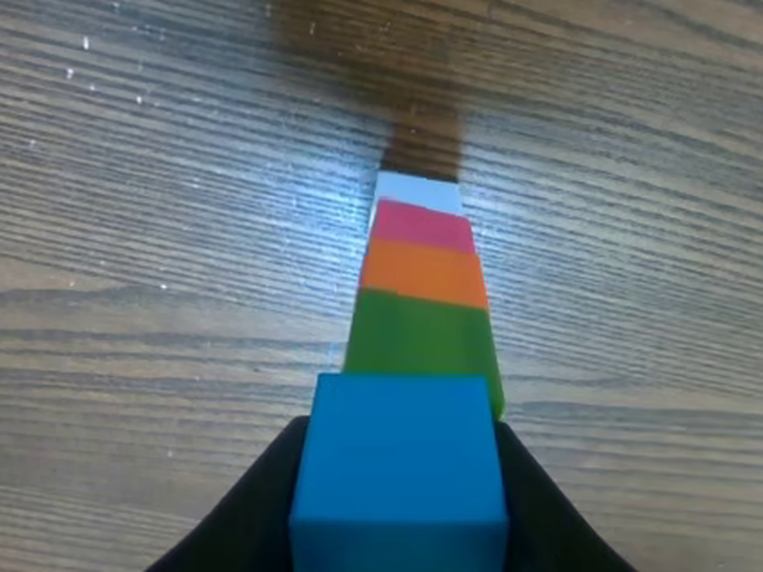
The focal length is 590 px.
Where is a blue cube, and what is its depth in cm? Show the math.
Location: (400, 524)
Edges: (297, 480), (501, 480)
Apparent size = 501 - 297 = 204 px
Real size: about 2.6 cm
Depth = focal length * real size / apparent size = 590 * 2.6 / 204 = 7.5 cm
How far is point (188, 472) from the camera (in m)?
0.249
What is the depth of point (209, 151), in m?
0.181
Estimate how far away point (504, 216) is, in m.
0.188
